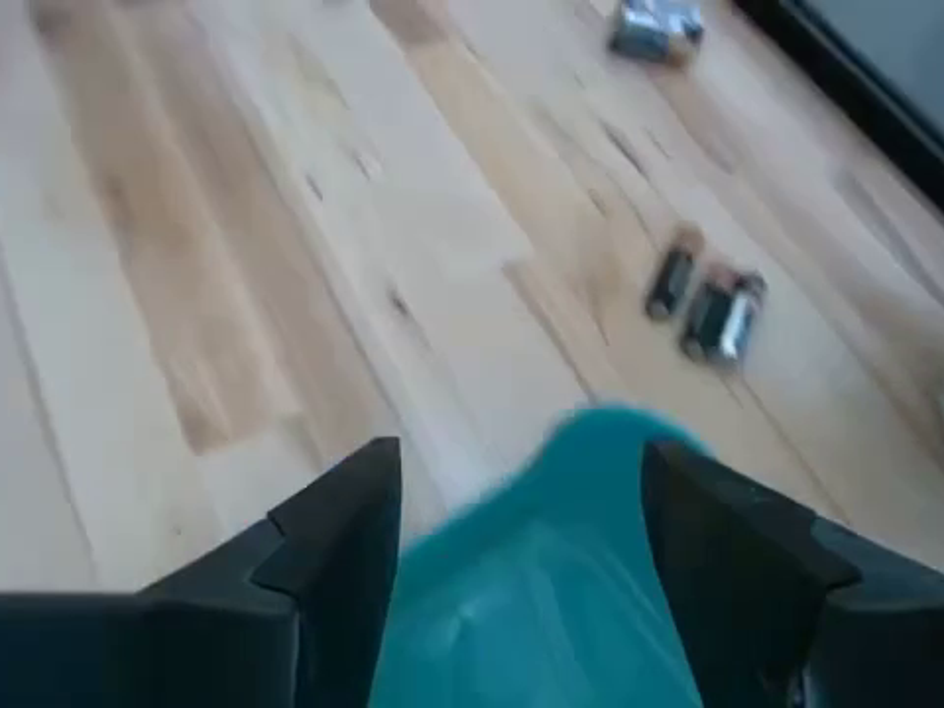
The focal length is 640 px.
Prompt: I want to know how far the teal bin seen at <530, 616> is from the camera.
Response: ~23.0 cm

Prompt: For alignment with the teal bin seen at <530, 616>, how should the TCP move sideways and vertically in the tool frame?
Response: 1.5 cm to the right, 11.2 cm down

